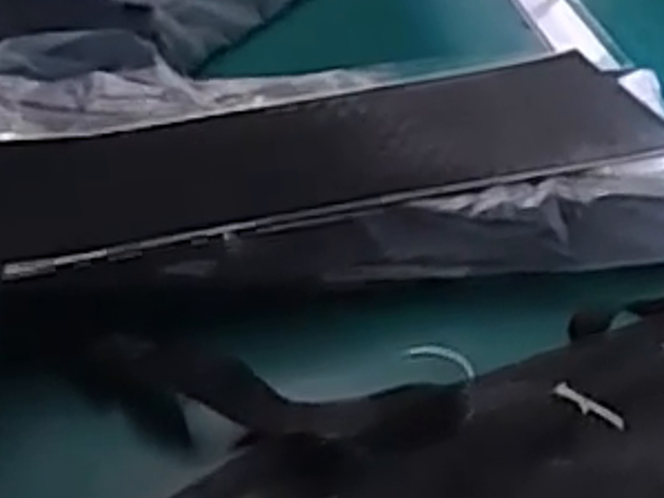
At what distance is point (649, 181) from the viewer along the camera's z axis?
0.606 m

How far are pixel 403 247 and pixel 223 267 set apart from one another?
0.083 metres

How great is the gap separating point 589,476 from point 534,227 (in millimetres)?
184

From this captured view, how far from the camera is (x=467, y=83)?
2.304ft

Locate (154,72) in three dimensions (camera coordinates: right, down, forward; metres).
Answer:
(-0.092, -0.094, 0.687)

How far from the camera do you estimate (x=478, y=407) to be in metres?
0.452

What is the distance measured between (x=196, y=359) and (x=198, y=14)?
0.306 m

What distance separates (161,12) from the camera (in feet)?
2.460

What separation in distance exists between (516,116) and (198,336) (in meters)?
0.224

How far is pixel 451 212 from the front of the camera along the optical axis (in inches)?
22.98

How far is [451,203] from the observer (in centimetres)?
58.6

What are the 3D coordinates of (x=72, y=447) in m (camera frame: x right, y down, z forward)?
(-0.099, 0.077, 0.507)

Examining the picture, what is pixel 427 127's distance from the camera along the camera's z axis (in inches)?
26.41

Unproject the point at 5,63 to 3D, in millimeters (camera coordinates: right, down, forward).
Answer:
(-167, -97, 684)

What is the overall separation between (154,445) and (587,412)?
7.13 inches

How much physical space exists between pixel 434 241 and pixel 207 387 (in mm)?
129

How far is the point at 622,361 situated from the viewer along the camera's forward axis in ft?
1.487

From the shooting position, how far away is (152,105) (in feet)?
2.181
